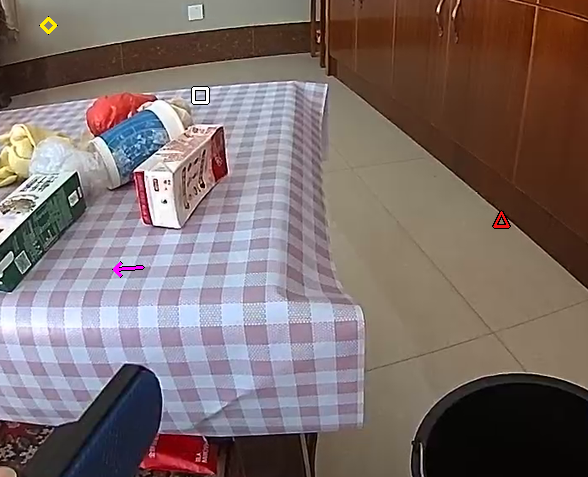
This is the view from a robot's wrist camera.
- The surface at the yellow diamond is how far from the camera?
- Approximately 2524 mm.
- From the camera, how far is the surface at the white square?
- Roughly 741 mm.
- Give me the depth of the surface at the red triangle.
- I'd estimate 1276 mm.
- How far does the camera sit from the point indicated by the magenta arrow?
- The point indicated by the magenta arrow sits about 375 mm away.
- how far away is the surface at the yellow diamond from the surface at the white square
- Roughly 2399 mm.
